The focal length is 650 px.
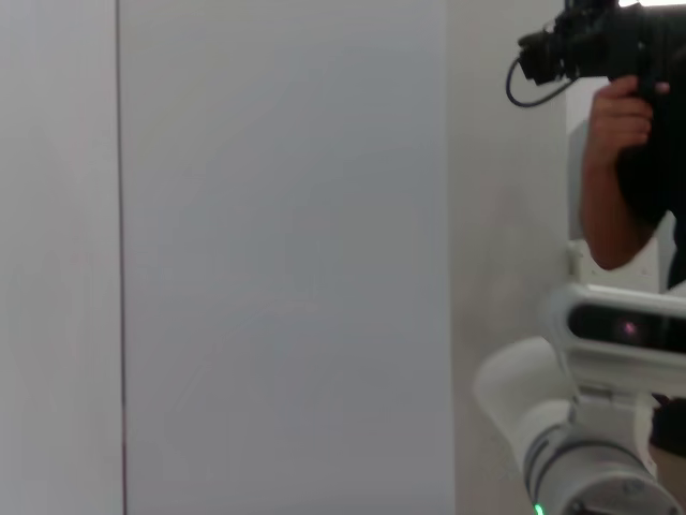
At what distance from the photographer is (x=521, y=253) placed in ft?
4.896

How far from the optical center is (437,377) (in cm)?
72.9

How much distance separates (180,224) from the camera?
75.5cm

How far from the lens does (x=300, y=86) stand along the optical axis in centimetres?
75.2

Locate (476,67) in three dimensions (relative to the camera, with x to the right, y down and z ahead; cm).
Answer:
(32.3, -44.5, 151.0)

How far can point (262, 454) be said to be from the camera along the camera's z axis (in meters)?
0.738

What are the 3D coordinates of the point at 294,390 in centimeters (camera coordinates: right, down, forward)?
(-4.7, 14.7, 73.8)

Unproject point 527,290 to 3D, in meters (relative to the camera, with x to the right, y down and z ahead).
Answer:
(0.436, 0.068, 1.490)

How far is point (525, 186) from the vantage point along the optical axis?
1496 millimetres

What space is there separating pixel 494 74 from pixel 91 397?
3.852 ft

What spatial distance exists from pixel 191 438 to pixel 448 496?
11.57 inches

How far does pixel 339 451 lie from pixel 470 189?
2.982ft

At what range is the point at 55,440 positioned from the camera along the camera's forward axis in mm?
623

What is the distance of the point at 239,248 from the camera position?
75.0 centimetres

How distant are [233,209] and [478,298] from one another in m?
0.876

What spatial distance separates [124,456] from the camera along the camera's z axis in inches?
29.39

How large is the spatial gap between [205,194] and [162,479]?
0.326 metres

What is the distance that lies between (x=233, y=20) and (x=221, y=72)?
6.0 centimetres
